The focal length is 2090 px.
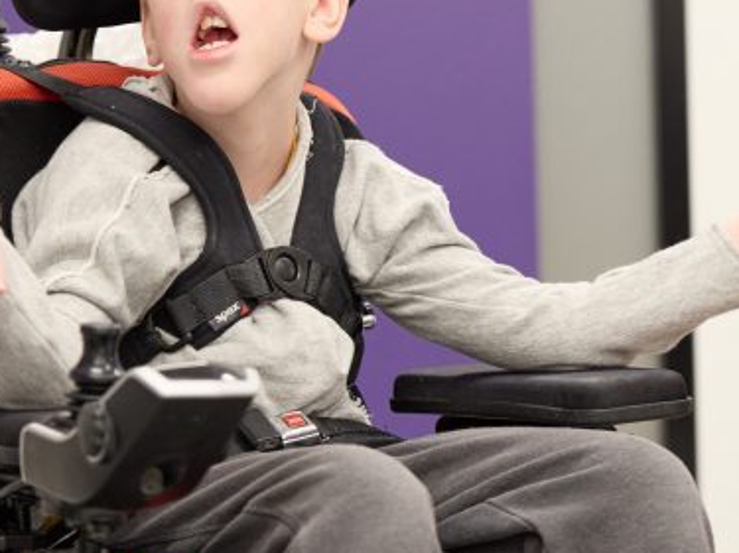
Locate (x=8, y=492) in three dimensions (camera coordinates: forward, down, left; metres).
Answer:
(1.84, 0.19, 0.31)

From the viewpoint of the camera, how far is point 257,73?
206cm

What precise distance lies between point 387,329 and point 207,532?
1510 mm

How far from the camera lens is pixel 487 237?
3.38 metres

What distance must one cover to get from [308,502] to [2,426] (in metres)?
0.26

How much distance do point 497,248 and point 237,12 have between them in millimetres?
1381

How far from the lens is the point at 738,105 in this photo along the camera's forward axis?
3.47 metres

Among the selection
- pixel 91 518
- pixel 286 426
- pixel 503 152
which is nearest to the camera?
pixel 91 518

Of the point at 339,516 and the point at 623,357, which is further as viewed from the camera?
the point at 623,357

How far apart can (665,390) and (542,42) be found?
153 centimetres

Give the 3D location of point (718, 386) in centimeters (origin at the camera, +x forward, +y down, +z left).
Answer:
(350, 19, -59)

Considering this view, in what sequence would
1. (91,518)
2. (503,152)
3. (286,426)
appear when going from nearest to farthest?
1. (91,518)
2. (286,426)
3. (503,152)

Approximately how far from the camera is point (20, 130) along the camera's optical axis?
2155 mm

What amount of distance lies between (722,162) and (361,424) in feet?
4.91

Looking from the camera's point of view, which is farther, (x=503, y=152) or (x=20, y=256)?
(x=503, y=152)

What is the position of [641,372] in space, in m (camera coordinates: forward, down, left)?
(2.03, 0.09, -0.27)

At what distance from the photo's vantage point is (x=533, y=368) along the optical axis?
6.97ft

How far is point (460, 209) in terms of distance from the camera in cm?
337

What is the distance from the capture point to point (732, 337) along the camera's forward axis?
3486mm

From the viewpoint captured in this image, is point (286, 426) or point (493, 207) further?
point (493, 207)

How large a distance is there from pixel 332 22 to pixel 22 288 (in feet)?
1.67

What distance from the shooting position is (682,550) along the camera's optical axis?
1.81 meters

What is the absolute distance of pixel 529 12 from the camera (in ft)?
11.0
